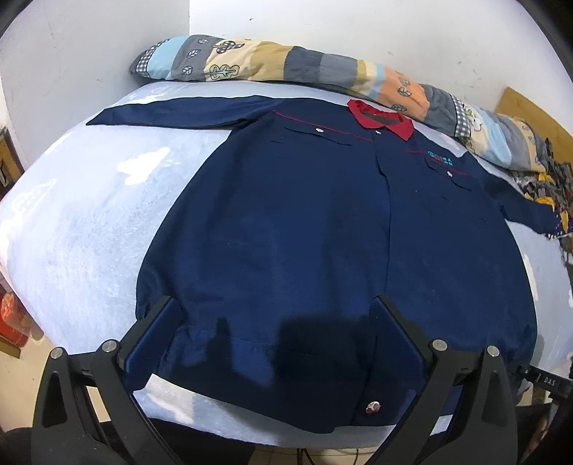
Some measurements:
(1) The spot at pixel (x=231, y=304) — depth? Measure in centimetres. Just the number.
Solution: 15.3
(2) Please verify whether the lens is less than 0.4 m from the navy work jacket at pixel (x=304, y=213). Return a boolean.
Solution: true
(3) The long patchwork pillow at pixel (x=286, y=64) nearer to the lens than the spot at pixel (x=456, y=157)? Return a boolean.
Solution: false
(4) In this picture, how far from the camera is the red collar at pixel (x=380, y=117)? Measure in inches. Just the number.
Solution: 18.7
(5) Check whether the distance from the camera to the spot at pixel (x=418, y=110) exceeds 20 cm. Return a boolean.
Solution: true
